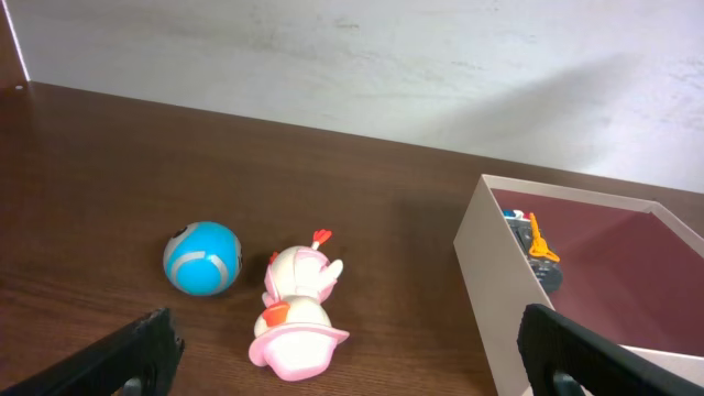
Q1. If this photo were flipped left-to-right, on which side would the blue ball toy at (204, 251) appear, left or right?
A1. right

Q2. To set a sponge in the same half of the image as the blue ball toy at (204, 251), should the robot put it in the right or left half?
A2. left

